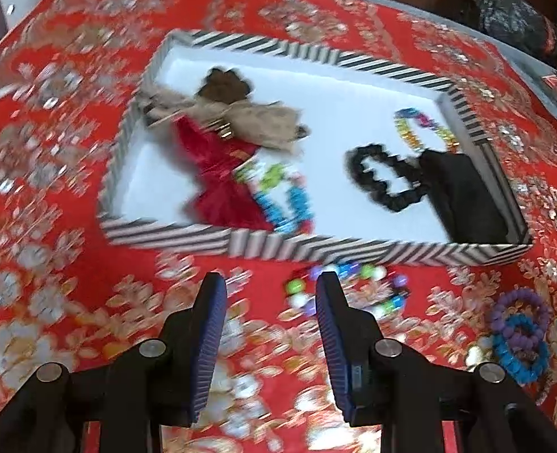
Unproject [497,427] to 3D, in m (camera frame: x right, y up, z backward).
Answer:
(0.042, -0.040, -0.050)

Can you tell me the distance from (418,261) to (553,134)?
423 millimetres

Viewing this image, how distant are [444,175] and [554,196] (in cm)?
21.9

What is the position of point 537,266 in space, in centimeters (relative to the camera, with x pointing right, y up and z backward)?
(25.5, -4.6, -27.4)

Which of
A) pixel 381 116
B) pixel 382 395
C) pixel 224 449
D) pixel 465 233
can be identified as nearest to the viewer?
pixel 382 395

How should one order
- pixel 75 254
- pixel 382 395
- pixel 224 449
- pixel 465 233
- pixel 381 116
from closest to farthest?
pixel 382 395
pixel 224 449
pixel 75 254
pixel 465 233
pixel 381 116

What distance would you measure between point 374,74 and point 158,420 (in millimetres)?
377

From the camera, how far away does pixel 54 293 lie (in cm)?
18.8

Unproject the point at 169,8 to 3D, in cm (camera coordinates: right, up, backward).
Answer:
(-15.2, 29.9, -39.9)

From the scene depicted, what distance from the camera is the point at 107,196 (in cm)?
20.0

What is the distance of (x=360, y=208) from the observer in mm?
267

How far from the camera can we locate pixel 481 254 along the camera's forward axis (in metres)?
0.236

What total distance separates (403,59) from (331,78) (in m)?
0.158

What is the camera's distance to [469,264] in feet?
0.825

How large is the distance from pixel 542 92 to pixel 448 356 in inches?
25.46

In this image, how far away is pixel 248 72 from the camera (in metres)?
0.333

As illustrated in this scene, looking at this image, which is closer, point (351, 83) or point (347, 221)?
point (347, 221)

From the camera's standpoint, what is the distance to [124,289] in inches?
7.93

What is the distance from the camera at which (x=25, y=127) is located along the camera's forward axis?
25.0cm

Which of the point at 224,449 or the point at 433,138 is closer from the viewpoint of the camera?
the point at 224,449

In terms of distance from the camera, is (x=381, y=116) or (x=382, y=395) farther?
(x=381, y=116)

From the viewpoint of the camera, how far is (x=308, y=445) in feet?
0.566

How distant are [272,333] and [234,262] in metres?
0.053
